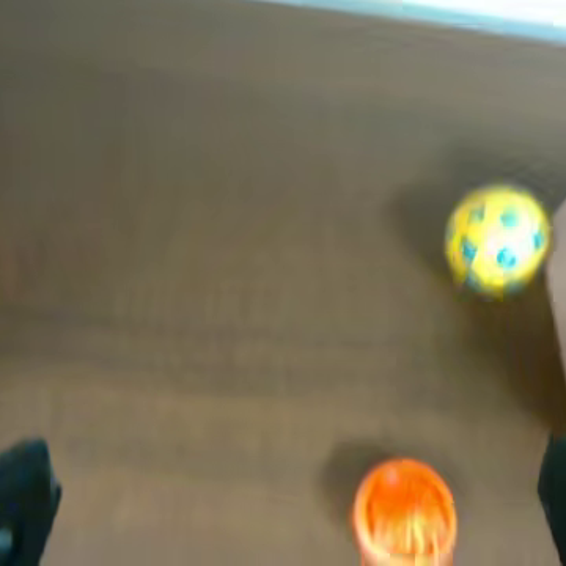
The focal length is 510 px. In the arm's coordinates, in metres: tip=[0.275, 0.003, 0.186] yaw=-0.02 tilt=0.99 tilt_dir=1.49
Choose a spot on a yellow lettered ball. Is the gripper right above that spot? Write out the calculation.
Yellow lettered ball: at (499, 222)
Spot straight below the gripper: (259, 540)
Offset right in the picture ≈ 0.135 m
Offset up in the picture ≈ 0.174 m
Picture right, in the arm's axes = (cos(yaw), sin(yaw)) = (cos(-0.02), sin(-0.02)) = (1.000, -0.020)
Picture up, in the arm's axes = (-sin(yaw), cos(yaw)) = (0.020, 1.000)
Move = offset right · picture right + offset up · picture up = 0.135 · (1.000, -0.020) + 0.174 · (0.020, 1.000) = (0.138, 0.171) m
Target = tip + move = (0.275, 0.003) + (0.138, 0.171) = (0.413, 0.174) m
Length of the move = √(0.138² + 0.171²) = 0.220 m
Lined up (within 0.02 m)? 0.220 ≥ 0.02, so no
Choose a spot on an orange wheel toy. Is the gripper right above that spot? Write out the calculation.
Orange wheel toy: at (404, 505)
Spot straight below the gripper: (259, 540)
Offset right in the picture ≈ 0.072 m
Offset up in the picture ≈ 0.015 m
Picture right, in the arm's axes = (cos(yaw), sin(yaw)) = (cos(-0.02), sin(-0.02)) = (1.000, -0.020)
Picture up, in the arm's axes = (-sin(yaw), cos(yaw)) = (0.020, 1.000)
Move = offset right · picture right + offset up · picture up = 0.072 · (1.000, -0.020) + 0.015 · (0.020, 1.000) = (0.072, 0.014) m
Target = tip + move = (0.275, 0.003) + (0.072, 0.014) = (0.347, 0.017) m
Length of the move = √(0.072² + 0.014²) = 0.073 m
Lined up (within 0.02 m)? 0.073 ≥ 0.02, so no
